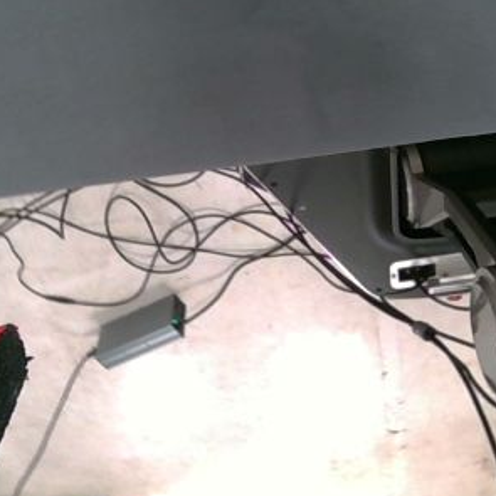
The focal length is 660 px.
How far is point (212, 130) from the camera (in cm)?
23.6
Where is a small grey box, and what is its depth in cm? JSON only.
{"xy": [140, 333], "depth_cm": 136.8}
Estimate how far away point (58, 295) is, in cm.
138.3
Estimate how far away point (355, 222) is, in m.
0.941
